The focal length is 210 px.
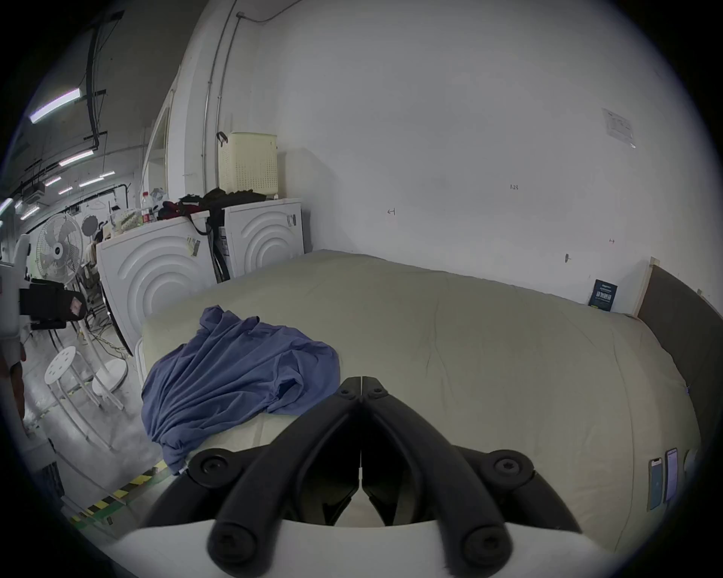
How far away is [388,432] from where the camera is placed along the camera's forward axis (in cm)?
6.6

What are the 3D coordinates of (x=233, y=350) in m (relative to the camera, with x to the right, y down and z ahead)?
(-0.306, 0.147, 0.439)

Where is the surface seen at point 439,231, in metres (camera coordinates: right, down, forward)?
(0.410, -0.307, 1.057)

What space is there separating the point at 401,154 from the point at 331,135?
1.713ft

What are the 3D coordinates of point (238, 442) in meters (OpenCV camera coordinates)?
(-0.199, 0.249, 0.250)

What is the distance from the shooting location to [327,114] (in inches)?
43.68

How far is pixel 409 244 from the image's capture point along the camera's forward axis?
117.3 centimetres

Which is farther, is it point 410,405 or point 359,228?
point 359,228

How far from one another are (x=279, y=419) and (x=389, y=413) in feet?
1.081

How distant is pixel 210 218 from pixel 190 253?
19.9 centimetres

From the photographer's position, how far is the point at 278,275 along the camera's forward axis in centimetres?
92.2

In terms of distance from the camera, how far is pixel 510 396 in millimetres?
326

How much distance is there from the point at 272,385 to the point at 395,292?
53.3 centimetres

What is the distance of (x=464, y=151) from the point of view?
0.836 m

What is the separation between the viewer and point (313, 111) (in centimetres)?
114.7

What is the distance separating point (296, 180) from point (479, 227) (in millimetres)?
1301

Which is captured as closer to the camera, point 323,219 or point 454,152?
point 454,152

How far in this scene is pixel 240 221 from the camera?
3.149 ft

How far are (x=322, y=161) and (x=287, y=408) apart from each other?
1433mm

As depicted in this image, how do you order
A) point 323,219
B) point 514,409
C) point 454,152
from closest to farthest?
1. point 514,409
2. point 454,152
3. point 323,219

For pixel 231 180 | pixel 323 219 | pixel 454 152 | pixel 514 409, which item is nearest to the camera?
pixel 514 409

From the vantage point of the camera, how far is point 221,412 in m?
0.284

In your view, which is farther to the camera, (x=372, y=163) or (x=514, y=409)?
(x=372, y=163)
